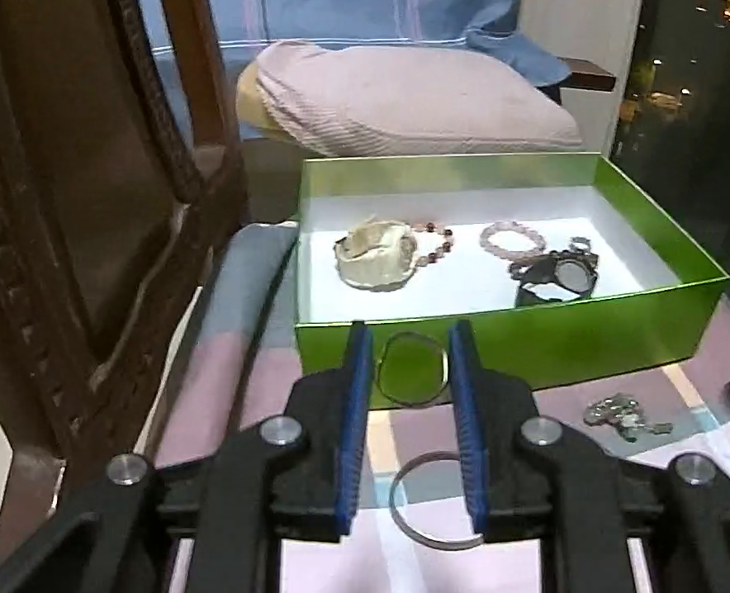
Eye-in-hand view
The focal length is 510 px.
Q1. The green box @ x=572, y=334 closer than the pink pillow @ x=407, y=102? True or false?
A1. True.

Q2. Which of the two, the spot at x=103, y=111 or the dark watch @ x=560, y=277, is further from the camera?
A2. The dark watch @ x=560, y=277.

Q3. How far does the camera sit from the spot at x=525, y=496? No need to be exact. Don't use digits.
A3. Seven centimetres.

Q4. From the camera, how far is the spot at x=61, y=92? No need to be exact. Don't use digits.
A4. Seventeen centimetres.

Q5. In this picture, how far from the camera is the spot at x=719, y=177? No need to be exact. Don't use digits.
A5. Eighty-eight centimetres.

